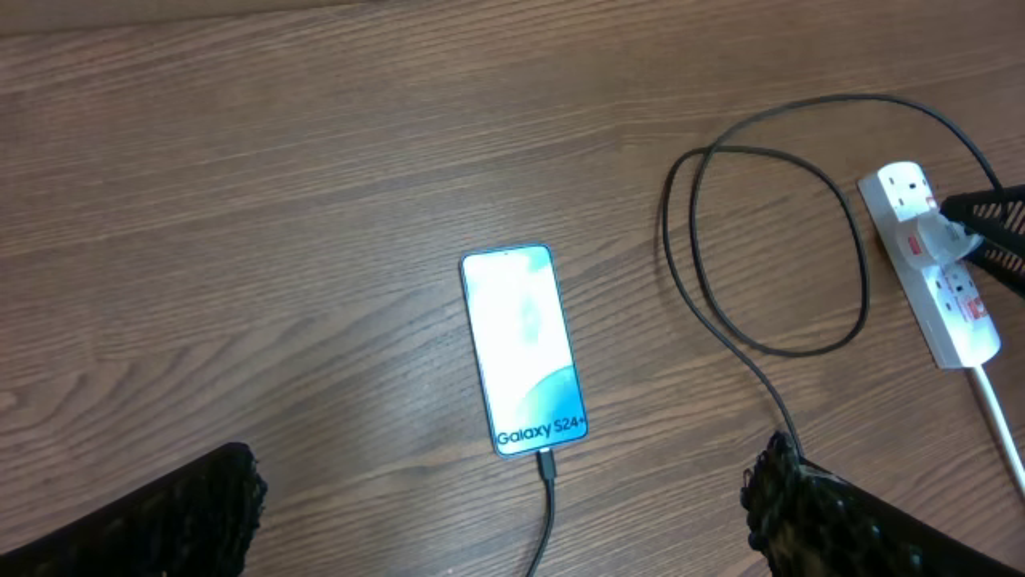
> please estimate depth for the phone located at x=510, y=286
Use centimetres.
Looks like 41.4 cm.
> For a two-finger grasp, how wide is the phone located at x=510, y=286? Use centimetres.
It's about 7.4 cm across.
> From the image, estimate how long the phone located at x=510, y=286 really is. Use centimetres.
I'd say 15.8 cm.
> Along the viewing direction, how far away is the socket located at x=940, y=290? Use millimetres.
Roughly 494 mm from the viewpoint.
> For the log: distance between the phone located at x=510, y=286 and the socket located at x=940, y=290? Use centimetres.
I'd say 42.0 cm.
